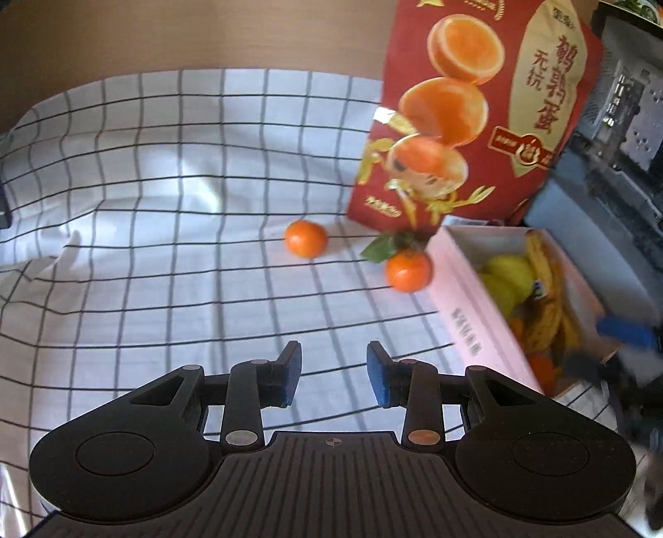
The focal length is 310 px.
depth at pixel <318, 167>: 35.1 centimetres
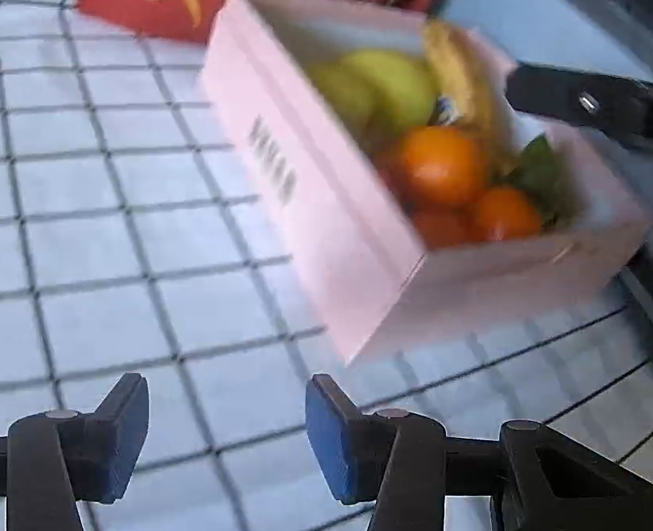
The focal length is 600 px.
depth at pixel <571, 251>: 26.7 centimetres
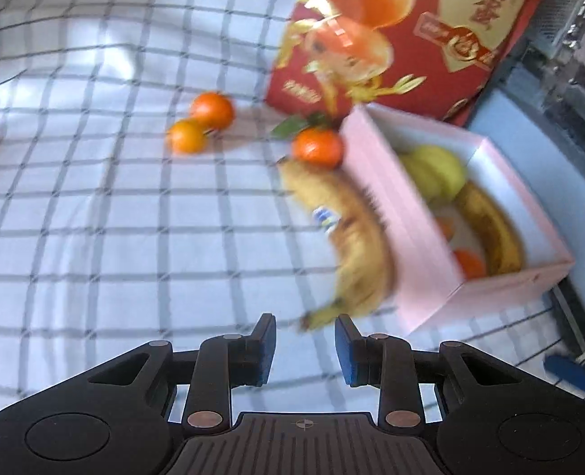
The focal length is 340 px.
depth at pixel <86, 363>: 15.6 centimetres
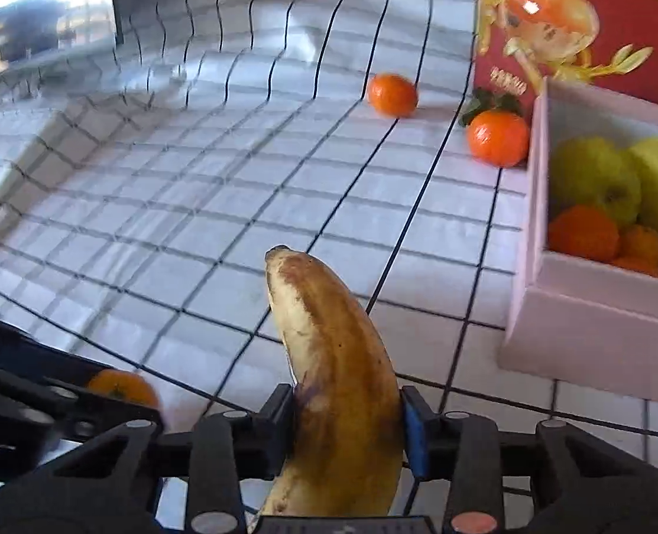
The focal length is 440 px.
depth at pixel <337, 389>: 11.1 centimetres
